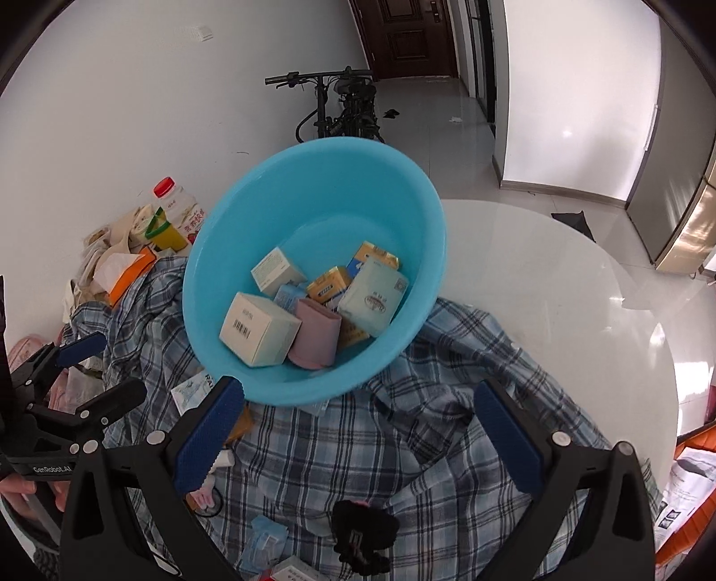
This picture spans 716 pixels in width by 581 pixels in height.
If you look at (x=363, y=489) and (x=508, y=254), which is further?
(x=508, y=254)

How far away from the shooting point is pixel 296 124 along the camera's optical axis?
1503 mm

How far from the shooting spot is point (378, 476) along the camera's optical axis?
0.811 ft

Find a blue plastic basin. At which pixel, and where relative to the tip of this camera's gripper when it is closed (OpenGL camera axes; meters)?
(313,188), offset (-0.059, 0.187, -0.216)

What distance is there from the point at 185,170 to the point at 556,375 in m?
1.203

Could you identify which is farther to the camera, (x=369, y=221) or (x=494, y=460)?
(x=369, y=221)

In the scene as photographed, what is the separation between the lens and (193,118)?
2.549 ft

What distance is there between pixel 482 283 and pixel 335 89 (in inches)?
60.49

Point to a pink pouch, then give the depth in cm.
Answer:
(316, 335), 28.7 cm

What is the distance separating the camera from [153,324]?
1.124 feet

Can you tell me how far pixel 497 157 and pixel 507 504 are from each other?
1.785 m

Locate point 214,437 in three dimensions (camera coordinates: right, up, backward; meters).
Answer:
(-0.050, -0.048, -0.078)

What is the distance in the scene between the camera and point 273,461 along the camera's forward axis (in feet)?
0.910

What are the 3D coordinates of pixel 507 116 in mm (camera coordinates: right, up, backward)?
(767, 932, -1009)

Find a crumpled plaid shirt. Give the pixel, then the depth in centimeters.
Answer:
(425,447), 25.1 centimeters

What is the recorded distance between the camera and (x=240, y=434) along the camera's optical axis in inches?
11.51

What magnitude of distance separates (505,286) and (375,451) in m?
0.261

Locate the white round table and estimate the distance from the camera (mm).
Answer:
(560, 291), 301 mm

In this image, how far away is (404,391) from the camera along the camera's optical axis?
25.9 cm

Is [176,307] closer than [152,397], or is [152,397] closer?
[152,397]

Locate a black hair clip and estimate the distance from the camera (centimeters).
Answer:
(365, 532), 18.5 centimeters

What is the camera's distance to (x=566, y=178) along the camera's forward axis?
116.1 centimetres
